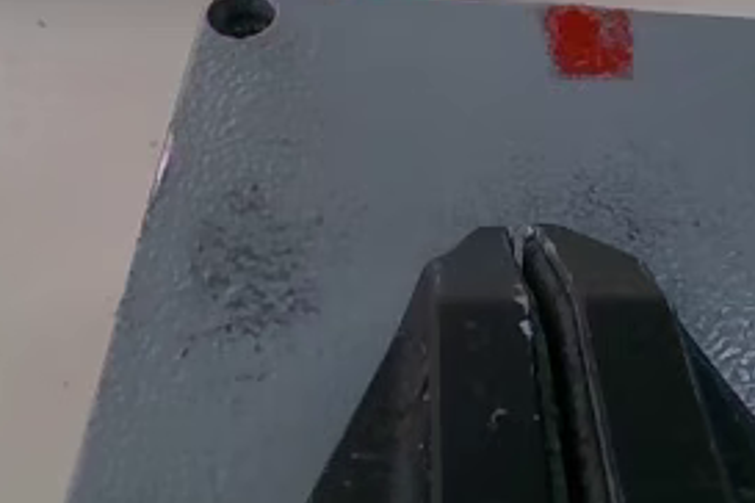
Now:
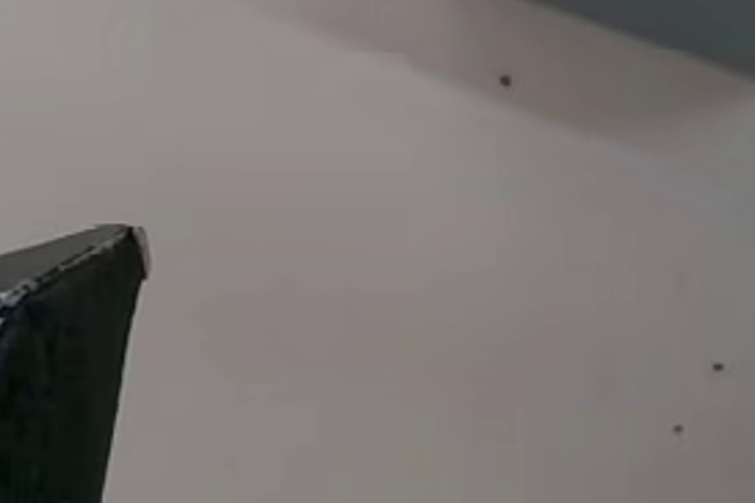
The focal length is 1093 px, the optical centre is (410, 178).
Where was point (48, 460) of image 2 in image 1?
on the gripper
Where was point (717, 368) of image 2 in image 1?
out of view
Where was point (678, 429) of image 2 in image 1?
out of view
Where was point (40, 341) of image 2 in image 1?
on the gripper
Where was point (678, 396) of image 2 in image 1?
out of view
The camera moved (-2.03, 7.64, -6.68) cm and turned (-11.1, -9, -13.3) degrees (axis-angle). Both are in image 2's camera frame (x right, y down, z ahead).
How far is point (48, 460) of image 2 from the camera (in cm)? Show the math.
In image 1: it moves with the camera, so can't triangulate
Depth ~ 7.5 cm
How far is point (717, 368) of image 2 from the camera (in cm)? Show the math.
In image 1: out of view, so can't triangulate
Depth ~ 18.8 cm
